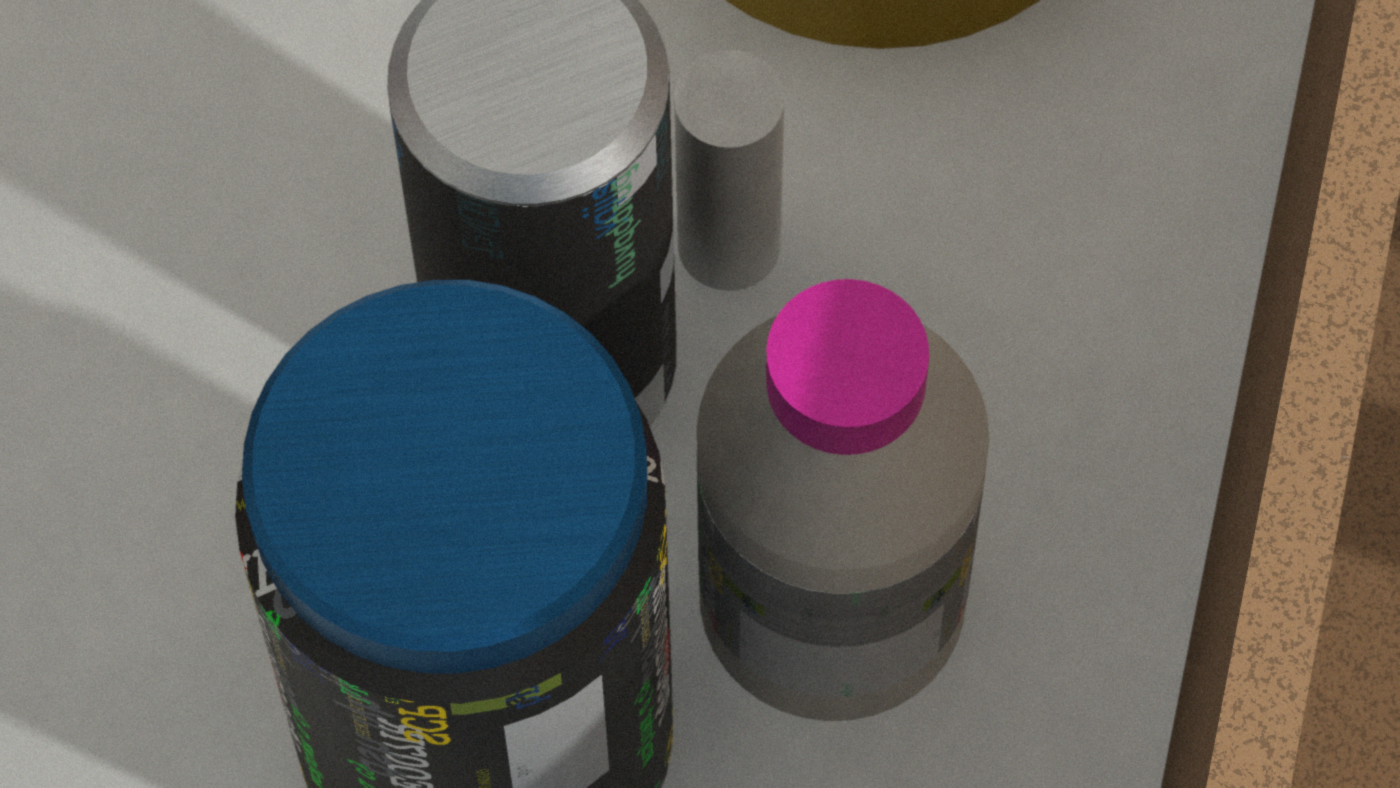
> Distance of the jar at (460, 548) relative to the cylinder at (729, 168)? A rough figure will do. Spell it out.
One hundred fifty-seven millimetres
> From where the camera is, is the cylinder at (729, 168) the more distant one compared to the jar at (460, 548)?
Yep
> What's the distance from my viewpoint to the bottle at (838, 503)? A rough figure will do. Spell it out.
Seven hundred eighty-seven millimetres
